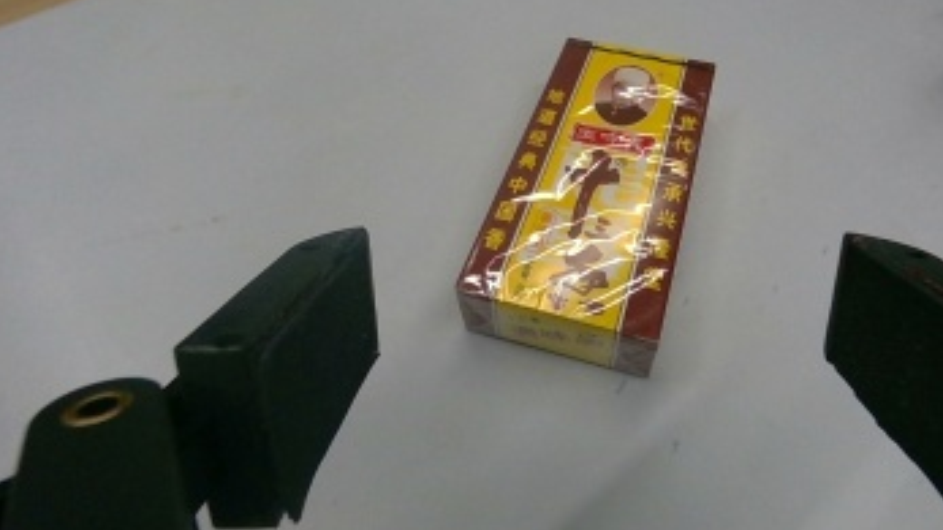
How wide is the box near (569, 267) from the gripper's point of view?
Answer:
0.058m
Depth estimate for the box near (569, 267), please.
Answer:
0.168m
